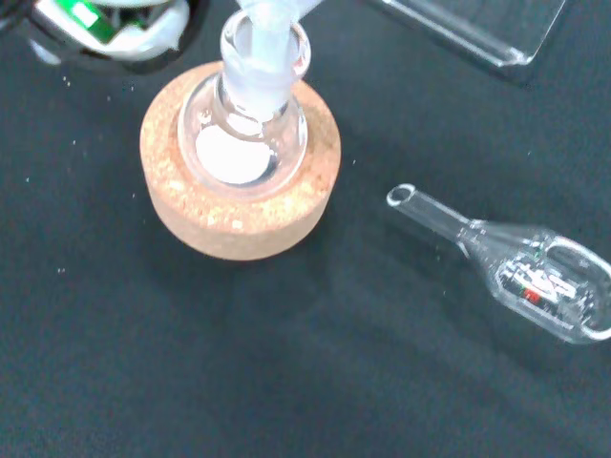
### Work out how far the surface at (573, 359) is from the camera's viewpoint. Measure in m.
0.249 m from the camera.

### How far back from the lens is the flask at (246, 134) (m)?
Looks like 0.213 m.

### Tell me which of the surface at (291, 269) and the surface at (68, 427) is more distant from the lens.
My answer is the surface at (291, 269).

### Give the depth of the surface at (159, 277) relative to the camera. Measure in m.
Close to 0.236 m.

